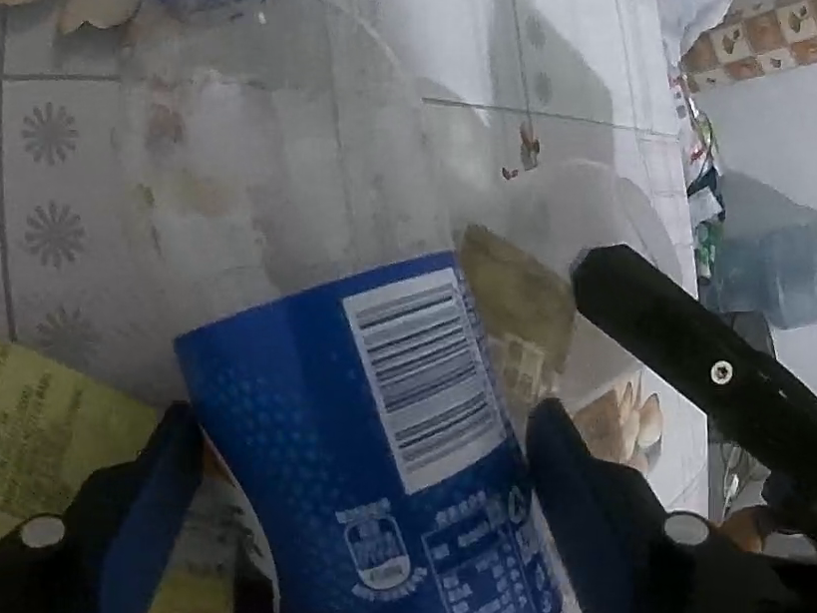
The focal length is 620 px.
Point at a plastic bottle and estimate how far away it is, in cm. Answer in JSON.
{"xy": [277, 163], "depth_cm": 10.2}
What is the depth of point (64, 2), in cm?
13.1
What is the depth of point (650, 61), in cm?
32.0
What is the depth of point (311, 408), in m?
0.091
